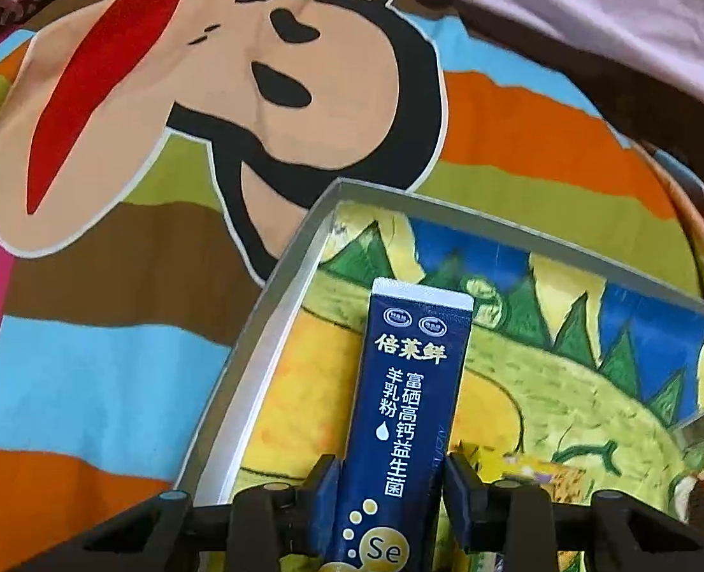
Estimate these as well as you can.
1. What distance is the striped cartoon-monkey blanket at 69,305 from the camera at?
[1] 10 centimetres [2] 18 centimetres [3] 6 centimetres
[2] 18 centimetres
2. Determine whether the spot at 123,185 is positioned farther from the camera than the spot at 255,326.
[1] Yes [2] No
[1] Yes
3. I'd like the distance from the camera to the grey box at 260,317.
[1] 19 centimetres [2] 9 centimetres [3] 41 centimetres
[1] 19 centimetres
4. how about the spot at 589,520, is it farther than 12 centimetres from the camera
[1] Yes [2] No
[2] No
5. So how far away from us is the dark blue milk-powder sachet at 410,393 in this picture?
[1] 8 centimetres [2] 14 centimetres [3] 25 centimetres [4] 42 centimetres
[2] 14 centimetres
